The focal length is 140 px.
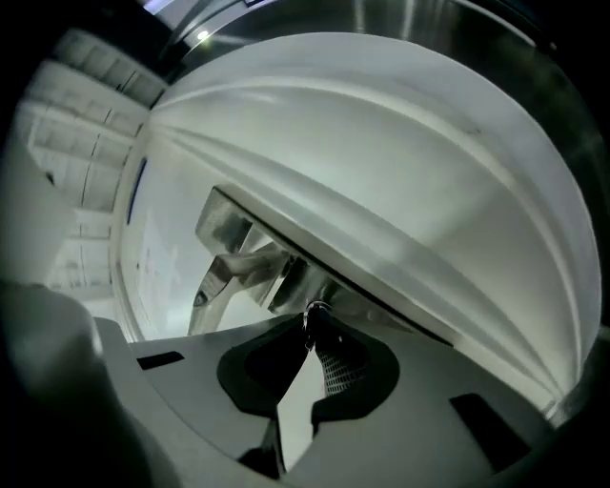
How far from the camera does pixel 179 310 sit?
200 mm

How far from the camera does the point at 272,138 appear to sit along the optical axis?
10.5 centimetres

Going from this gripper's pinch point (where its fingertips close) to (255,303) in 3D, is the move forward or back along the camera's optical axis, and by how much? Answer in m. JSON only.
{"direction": "forward", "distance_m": 0.043}

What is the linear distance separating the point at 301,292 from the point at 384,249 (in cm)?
7.6

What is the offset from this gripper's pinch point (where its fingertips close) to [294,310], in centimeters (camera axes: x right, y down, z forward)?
(-0.4, 0.9, 1.7)

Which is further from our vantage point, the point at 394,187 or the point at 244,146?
the point at 244,146

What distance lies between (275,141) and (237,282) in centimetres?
11.7

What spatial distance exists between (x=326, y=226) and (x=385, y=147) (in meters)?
0.07

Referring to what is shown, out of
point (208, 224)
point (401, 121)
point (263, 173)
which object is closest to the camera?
point (401, 121)

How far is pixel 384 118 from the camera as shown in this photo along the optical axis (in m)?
0.08

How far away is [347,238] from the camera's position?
0.10 m

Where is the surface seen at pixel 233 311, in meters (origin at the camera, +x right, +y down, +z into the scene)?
(-0.091, 0.086, 0.159)

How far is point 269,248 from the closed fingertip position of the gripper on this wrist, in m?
0.06

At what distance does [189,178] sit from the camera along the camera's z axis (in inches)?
7.85

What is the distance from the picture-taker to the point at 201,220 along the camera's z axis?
176mm

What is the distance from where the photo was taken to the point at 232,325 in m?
0.16

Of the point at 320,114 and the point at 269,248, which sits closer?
the point at 320,114

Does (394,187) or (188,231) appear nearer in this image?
(394,187)

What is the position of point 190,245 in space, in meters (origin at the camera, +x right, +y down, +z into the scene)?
(-0.182, 0.005, 0.189)

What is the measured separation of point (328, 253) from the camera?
12.4 centimetres

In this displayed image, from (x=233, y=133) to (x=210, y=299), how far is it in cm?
15.8

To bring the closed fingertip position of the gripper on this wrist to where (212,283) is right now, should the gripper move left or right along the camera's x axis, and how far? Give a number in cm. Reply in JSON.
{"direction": "left", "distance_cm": 5.7}

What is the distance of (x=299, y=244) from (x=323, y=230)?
4.0cm

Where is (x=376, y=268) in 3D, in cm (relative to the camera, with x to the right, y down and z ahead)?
(4.7, 1.8, 9.3)

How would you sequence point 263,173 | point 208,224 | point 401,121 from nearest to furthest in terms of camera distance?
point 401,121 < point 263,173 < point 208,224

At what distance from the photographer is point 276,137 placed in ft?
0.34

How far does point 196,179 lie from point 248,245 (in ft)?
0.55
